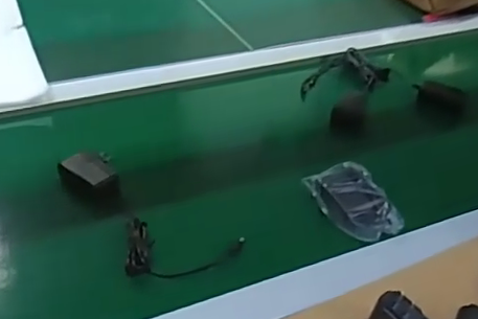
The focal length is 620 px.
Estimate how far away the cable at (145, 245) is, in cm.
68.9
